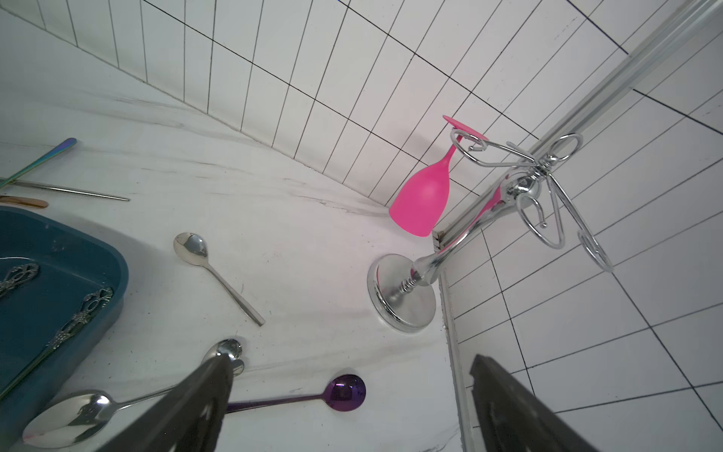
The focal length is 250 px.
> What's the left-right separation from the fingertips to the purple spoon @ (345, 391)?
1 cm to the left
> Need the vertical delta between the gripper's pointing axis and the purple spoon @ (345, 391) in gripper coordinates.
24 cm down
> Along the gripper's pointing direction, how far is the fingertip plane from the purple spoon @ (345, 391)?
14 cm
